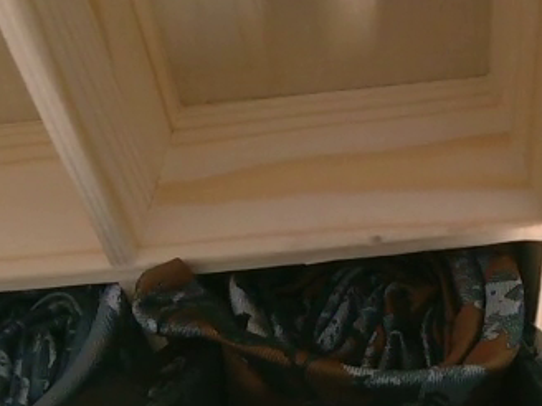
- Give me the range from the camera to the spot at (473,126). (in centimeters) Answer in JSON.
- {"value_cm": 12.6}
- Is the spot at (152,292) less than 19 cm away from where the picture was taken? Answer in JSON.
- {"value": true}
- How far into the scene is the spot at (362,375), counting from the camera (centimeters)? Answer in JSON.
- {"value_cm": 9.5}
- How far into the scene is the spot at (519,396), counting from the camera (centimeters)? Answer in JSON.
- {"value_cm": 10.8}
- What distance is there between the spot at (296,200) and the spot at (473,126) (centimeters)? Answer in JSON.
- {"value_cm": 4.0}
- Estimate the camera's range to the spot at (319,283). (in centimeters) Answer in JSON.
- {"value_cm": 11.8}
